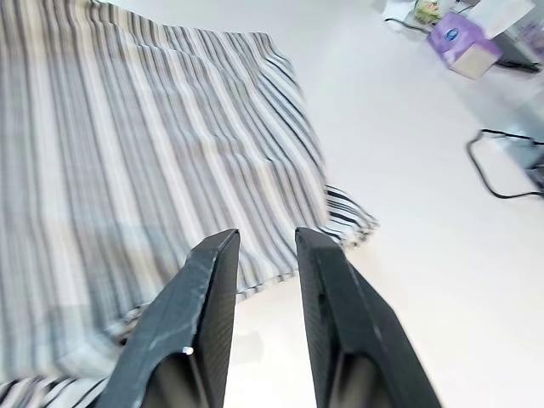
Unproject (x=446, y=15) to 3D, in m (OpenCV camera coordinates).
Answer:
(0.385, -0.445, 0.557)

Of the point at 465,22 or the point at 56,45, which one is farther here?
the point at 465,22

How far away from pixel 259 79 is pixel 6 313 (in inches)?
12.06

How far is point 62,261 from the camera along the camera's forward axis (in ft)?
0.498

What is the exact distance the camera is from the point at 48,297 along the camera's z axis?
0.141 meters

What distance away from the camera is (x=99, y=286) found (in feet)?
0.498

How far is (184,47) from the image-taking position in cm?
29.2

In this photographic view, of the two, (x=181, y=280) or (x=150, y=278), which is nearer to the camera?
(x=181, y=280)

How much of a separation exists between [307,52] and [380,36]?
24.4 centimetres

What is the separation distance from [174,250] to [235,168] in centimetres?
9.1

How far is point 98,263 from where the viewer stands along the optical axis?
6.21 inches

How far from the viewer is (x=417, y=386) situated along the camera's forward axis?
0.152ft

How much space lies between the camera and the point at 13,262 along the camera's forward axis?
0.143m

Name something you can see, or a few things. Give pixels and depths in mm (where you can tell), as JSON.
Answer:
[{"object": "small purple box", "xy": [463, 38], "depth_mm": 519}, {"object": "looped black cable", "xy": [479, 164]}]

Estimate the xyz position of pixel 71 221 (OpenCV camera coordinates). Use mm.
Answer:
(-127, 2, 165)

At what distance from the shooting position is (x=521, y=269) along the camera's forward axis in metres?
0.305

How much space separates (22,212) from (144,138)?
0.324 feet
